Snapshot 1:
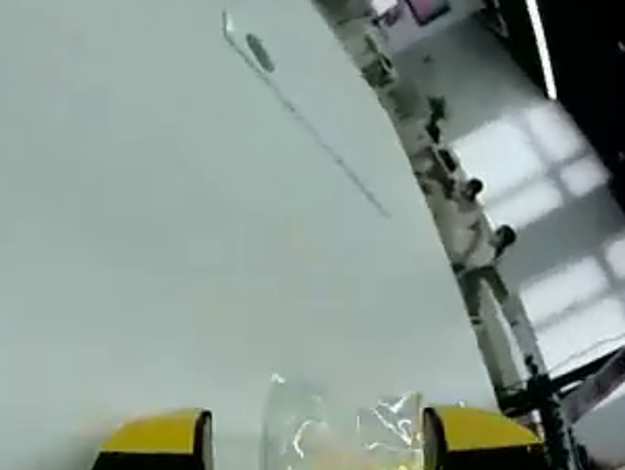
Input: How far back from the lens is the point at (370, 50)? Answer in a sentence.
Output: That's 3.75m.
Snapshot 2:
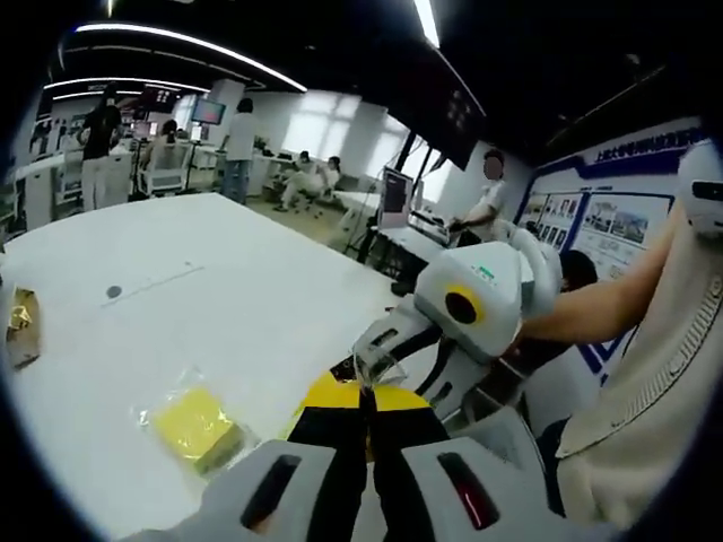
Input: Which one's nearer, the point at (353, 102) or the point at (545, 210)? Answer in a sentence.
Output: It looks like the point at (545, 210) is nearer.
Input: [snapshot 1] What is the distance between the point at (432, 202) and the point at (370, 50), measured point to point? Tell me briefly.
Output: About 1.51m.
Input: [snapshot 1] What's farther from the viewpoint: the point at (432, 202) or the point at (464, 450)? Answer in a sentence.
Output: I think the point at (432, 202).
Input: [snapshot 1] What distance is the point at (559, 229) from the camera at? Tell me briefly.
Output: 4.56m, roughly.
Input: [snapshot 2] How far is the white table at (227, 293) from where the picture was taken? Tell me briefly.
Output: 0.44m from the camera.
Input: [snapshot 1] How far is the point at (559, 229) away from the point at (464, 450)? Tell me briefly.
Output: Roughly 5.31m in a straight line.
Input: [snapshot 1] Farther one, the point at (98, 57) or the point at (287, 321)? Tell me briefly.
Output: Farther: the point at (287, 321)
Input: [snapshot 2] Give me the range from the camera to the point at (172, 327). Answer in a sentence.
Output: I'd estimate 0.30m.
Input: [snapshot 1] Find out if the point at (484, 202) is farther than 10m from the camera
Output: no
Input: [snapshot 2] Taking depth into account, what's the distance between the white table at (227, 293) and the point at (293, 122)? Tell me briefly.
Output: Around 5.71m.
